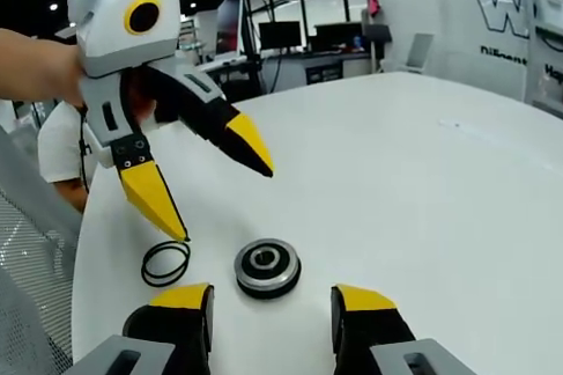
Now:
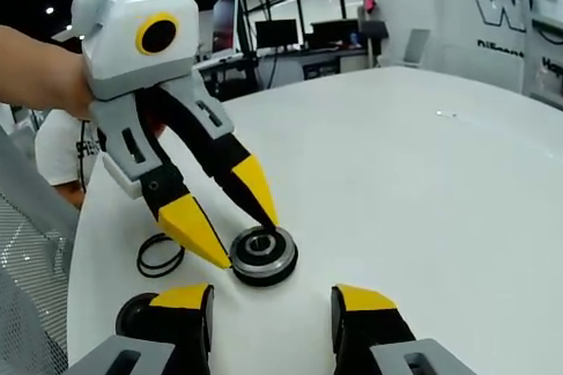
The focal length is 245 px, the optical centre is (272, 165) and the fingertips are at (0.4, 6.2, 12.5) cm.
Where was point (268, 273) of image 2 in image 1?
[272, 287]
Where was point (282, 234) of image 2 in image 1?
[286, 248]
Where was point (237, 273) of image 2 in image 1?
[241, 286]
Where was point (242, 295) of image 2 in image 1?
[246, 306]
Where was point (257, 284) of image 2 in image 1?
[261, 296]
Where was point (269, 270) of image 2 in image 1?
[273, 284]
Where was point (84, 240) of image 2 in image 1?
[87, 242]
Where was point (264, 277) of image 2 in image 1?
[268, 290]
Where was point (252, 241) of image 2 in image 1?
[257, 255]
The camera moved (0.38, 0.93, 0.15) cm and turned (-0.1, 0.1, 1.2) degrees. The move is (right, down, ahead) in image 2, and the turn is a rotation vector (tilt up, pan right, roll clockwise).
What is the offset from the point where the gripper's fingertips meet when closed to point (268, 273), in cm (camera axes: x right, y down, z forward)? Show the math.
Same point in image 1: (272, 287)
Lens distortion: too large to triangulate
Depth by eye: about 13.3 cm
Right of the camera: about -0.2 cm
Down from the camera: about 6.3 cm
Offset = (right, down, depth) - fingertips = (-0.2, 6.3, 13.3) - (0.4, 6.2, 12.5) = (-0.6, 0.1, 0.8) cm
Is that point where the fingertips would close? maybe
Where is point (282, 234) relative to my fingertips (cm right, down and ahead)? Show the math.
Same point in image 1: (286, 248)
Lens distortion: too large to triangulate
Depth by eye: about 15.3 cm
Right of the camera = (x - centre x) * depth / focal length = (282 - 272) * 15.3 / 245 = 0.6 cm
Down from the camera = (y - centre y) * depth / focal length = (234 - 165) * 15.3 / 245 = 4.3 cm
Offset = (right, down, depth) - fingertips = (0.6, 4.3, 15.3) - (0.4, 6.2, 12.5) = (0.2, -1.9, 2.8) cm
Is that point where the fingertips would close? no
